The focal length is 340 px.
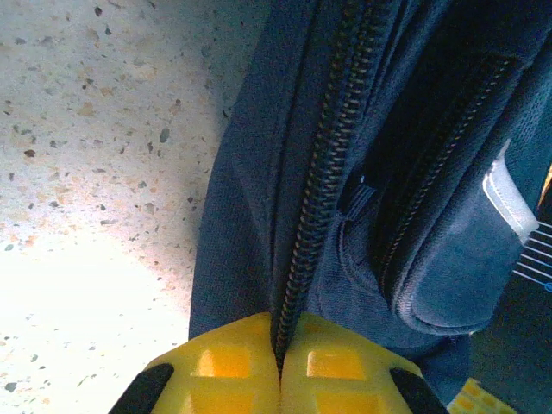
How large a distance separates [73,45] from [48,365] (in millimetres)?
113

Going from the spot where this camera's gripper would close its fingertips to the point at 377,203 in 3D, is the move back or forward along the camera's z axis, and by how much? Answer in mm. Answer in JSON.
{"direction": "forward", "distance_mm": 20}

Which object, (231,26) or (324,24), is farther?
(231,26)

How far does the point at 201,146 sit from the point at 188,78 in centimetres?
2.6

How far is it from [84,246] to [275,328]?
8.0 centimetres

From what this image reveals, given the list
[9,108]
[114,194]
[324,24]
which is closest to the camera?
[324,24]

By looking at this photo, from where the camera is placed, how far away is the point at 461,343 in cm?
22.1

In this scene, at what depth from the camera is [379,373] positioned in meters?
0.061

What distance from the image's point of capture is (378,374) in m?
0.060

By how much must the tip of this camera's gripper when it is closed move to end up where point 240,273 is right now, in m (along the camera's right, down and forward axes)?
(-0.013, -0.012, 0.018)

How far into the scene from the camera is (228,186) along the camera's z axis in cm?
10.7

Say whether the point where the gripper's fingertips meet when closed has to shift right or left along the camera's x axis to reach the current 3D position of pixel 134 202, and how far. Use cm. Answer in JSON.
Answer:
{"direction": "left", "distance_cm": 5.3}

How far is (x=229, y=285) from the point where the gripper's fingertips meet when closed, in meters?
0.028

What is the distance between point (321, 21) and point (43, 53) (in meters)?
0.077

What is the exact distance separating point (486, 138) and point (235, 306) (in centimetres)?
9.2

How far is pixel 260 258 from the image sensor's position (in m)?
0.105

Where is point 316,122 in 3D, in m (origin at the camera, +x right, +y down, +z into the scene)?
(0.008, -0.016, 0.066)

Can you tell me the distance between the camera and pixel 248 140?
0.097 meters

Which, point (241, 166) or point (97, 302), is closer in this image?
point (241, 166)

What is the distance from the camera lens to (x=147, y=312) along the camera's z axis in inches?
5.69

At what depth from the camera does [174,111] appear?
121 mm

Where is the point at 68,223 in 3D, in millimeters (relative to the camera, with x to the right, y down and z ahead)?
(-69, 6, 111)

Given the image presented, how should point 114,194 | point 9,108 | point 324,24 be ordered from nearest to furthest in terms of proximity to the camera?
point 324,24, point 9,108, point 114,194

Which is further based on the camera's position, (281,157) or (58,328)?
(58,328)

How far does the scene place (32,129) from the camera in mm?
95

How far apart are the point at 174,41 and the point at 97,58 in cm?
2.5

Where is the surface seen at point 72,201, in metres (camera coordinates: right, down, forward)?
(-0.067, -0.002, 0.109)
